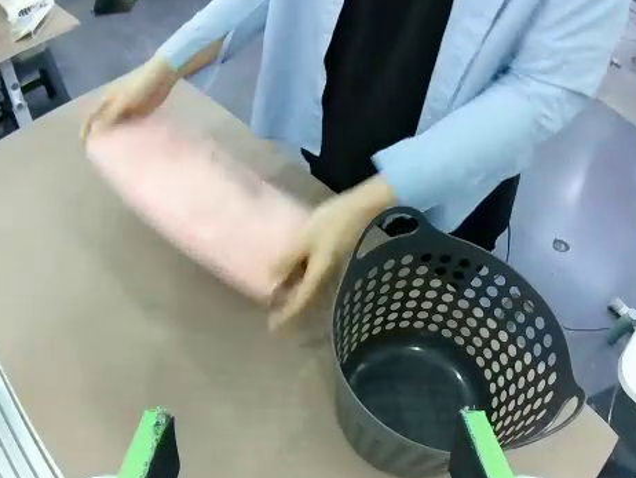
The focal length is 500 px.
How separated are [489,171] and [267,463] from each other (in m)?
0.435

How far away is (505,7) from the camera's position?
0.498m

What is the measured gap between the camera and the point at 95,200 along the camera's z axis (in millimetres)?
796

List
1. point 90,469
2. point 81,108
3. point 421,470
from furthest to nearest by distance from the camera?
point 81,108 → point 90,469 → point 421,470

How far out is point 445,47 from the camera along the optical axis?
56.4 centimetres

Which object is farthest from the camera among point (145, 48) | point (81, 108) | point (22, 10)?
point (145, 48)

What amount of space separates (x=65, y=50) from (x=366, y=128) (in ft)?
9.879

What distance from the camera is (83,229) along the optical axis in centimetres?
75.6

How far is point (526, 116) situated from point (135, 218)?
0.602 m

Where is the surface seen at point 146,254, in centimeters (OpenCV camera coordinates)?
(-26.3, 2.1, 73.2)

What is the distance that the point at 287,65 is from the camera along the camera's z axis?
2.459ft

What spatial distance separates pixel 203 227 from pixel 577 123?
270.0 centimetres

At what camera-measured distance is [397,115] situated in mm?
677

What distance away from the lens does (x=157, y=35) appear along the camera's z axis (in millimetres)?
2992

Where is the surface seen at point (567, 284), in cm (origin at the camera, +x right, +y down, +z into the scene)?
(102.3, 16.9, 185.0)

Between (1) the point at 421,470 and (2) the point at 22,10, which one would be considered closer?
(1) the point at 421,470

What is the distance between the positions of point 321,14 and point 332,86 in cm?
11.7

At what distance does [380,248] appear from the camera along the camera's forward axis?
0.504 meters

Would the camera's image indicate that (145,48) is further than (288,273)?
Yes

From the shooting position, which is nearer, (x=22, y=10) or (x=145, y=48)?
(x=22, y=10)

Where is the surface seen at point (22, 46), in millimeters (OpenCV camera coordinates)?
(-1051, -720, 1478)

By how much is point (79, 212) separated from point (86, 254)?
96 millimetres

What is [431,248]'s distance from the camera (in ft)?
1.738
